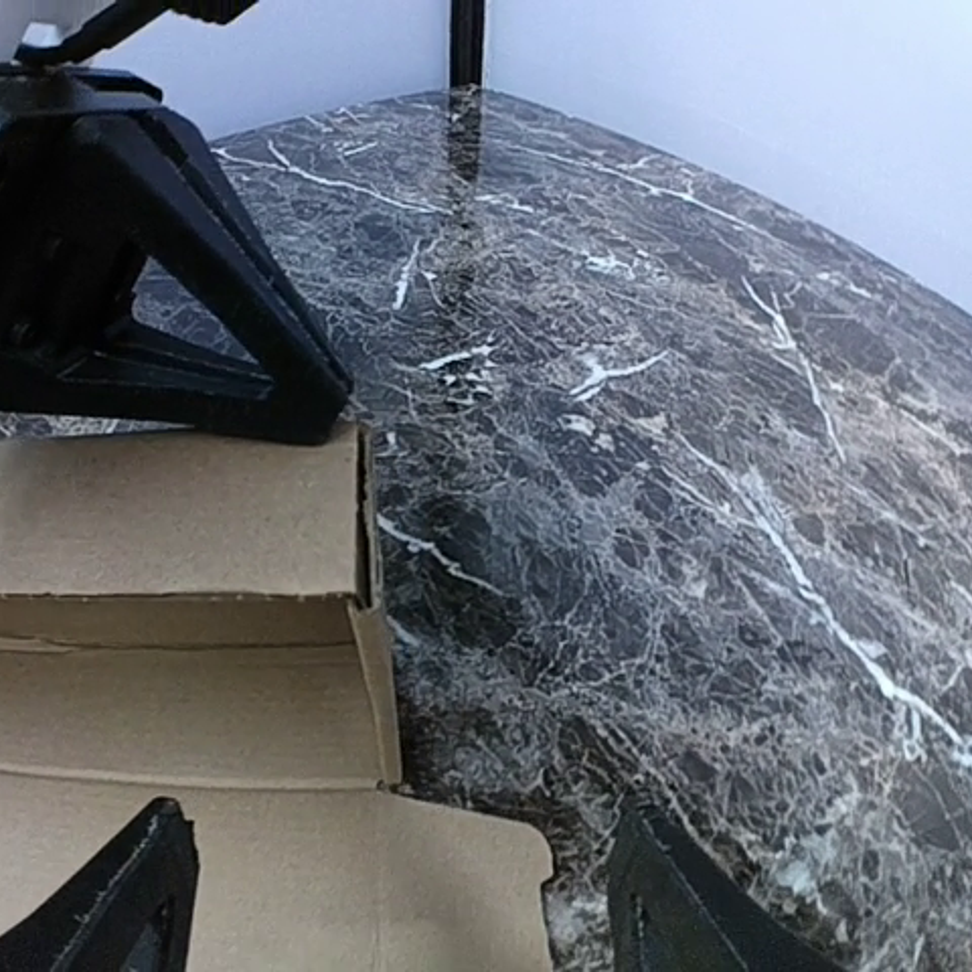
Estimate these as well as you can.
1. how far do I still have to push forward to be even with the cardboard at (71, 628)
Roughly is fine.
Around 0.11 meters
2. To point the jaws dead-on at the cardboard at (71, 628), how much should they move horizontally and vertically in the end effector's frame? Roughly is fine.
Left 0.11 meters, down 0.05 meters
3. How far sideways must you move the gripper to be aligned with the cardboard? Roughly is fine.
Left 0.11 meters
